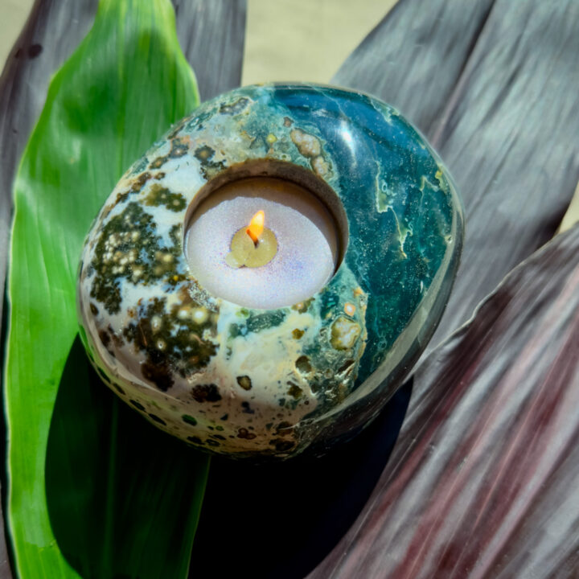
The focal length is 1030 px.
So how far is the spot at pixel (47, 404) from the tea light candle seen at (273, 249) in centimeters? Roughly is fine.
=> About 8 cm
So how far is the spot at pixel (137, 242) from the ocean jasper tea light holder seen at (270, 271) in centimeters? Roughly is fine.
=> About 3 cm
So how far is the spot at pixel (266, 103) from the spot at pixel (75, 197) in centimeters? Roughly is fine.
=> About 7 cm
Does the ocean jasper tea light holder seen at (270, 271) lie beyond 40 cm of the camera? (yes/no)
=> No
